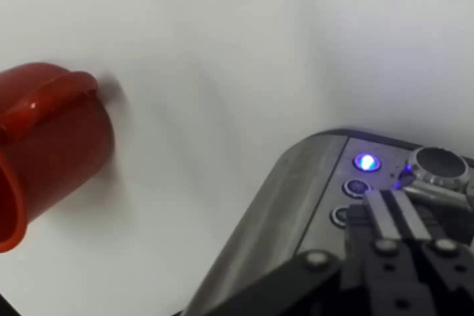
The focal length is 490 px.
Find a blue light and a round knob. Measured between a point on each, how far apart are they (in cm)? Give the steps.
Blue light: pixel (366, 162), depth ≈ 21.6 cm
Round knob: pixel (437, 167), depth ≈ 18.6 cm
Difference across the image ≈ 2.3 cm
Depth difference = 21.6 − 18.6 = 3.0 cm
Distance = √(difference across the image² + depth difference²) = √(2.3² + 3.0²) = 3.8 cm
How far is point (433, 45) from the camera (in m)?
0.232
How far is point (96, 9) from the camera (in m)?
0.283
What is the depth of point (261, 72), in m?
0.268
